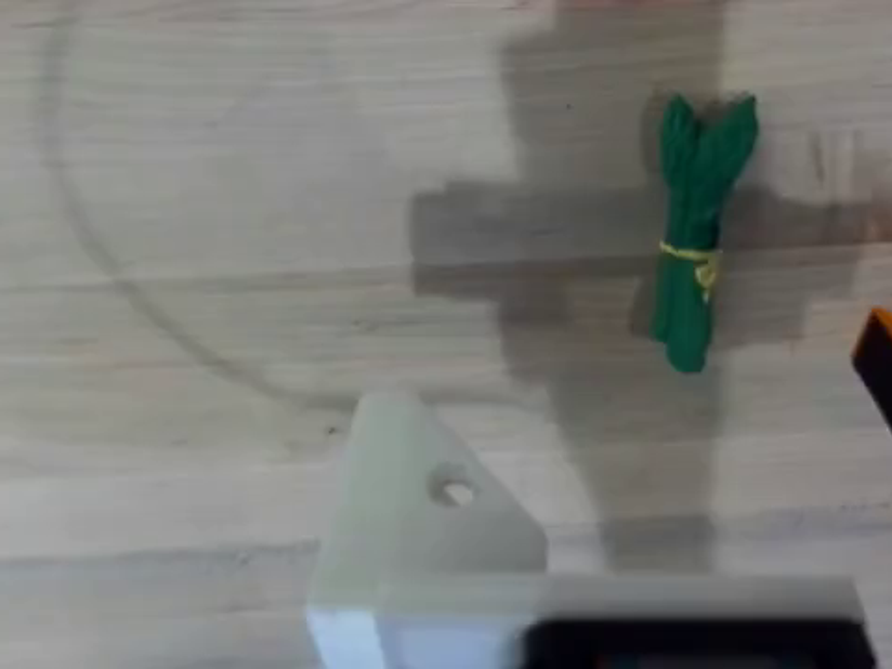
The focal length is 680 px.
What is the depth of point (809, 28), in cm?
24.9
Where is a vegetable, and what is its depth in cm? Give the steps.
Position in the image: (697, 222)
Endpoints: (695, 373), (710, 102)
Span in pixels = √((710 − 695)² + (373 − 102)²) = 271 px
True span ≈ 10.3 cm
Depth = focal length × true span / span in pixels = 680 × 10.3 / 271 = 25.8 cm
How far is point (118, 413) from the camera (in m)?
0.286
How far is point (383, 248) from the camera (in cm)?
26.8
